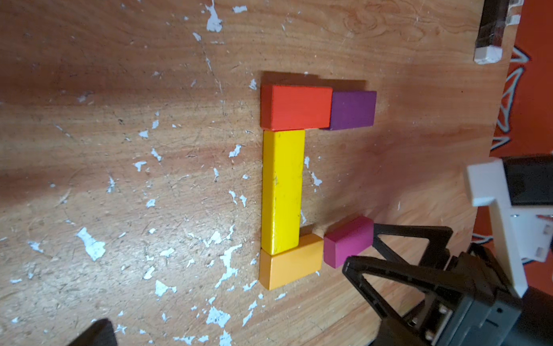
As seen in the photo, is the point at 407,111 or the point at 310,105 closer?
the point at 310,105

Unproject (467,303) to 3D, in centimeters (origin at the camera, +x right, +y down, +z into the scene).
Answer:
(12.5, 8.1, 19.3)

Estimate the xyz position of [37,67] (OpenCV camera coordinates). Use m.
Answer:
(-0.108, -0.045, 0.110)

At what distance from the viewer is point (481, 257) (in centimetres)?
26.8

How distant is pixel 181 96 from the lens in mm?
155

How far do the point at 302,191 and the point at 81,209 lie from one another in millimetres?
165

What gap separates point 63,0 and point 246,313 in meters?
0.227

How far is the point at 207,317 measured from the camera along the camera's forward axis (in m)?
0.197

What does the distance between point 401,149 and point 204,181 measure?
0.812ft

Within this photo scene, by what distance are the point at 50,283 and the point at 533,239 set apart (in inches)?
12.74

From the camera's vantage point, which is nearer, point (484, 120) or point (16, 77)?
point (16, 77)

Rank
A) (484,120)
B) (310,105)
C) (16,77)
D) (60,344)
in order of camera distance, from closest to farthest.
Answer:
1. (16,77)
2. (60,344)
3. (310,105)
4. (484,120)

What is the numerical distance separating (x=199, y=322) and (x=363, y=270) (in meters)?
0.140

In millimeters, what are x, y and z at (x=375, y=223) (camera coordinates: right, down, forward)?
(102, 50, 297)

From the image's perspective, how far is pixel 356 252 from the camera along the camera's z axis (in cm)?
27.6

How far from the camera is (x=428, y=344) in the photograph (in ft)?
0.690

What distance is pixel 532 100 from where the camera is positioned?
0.553 meters

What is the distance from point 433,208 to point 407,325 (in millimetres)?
249

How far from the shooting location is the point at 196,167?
0.554 feet

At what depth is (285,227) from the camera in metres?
0.213

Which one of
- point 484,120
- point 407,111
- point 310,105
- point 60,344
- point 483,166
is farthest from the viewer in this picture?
point 484,120

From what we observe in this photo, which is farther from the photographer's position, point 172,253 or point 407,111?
point 407,111

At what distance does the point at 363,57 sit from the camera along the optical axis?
0.838 ft
